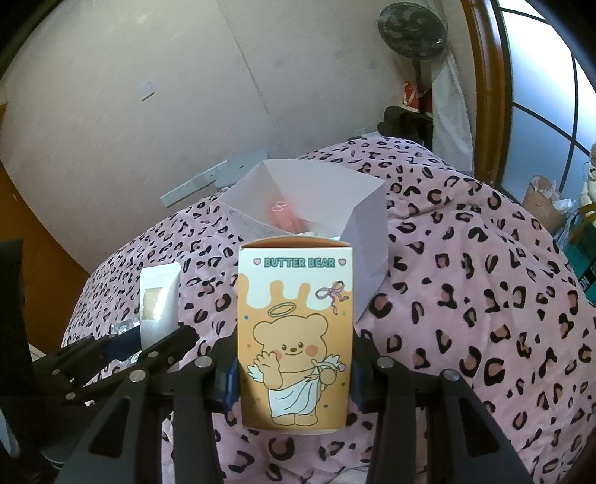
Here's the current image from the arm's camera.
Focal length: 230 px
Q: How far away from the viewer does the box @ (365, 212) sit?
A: 21.1 centimetres
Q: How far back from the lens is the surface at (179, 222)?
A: 65.5 centimetres
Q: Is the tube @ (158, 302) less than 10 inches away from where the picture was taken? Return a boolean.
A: true
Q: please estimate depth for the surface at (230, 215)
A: 30.0 centimetres
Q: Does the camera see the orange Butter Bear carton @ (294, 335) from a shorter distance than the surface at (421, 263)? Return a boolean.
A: true
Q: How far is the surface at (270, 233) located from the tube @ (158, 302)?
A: 13.0 centimetres
